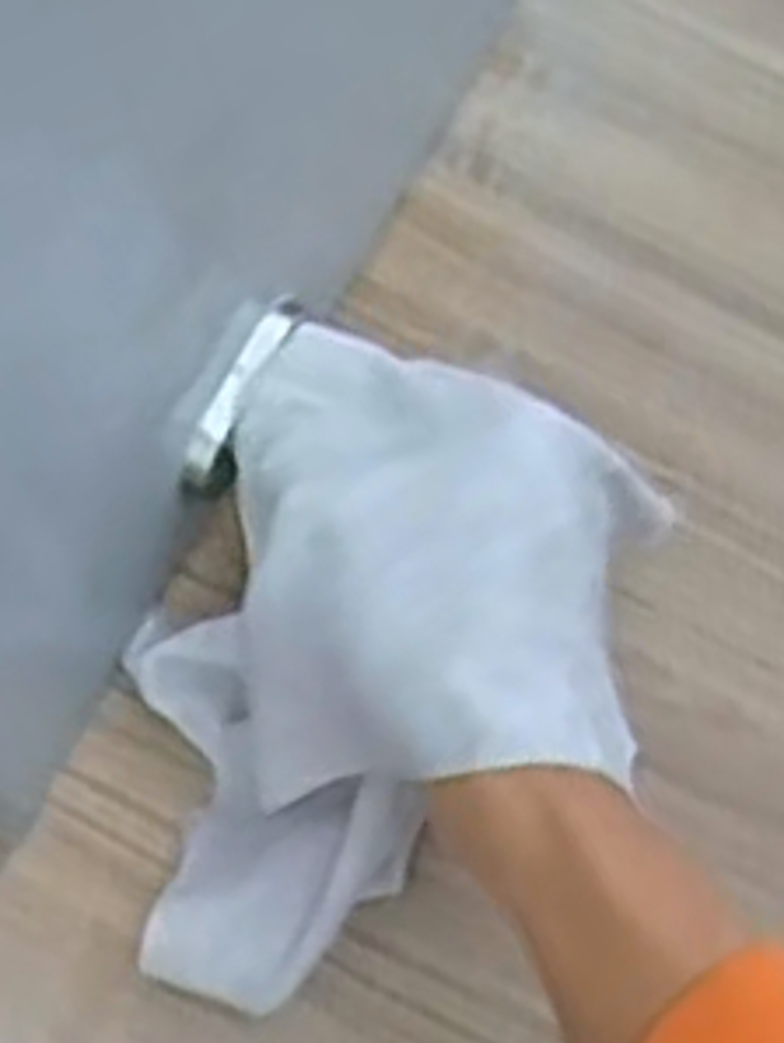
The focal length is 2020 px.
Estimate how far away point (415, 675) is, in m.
0.47
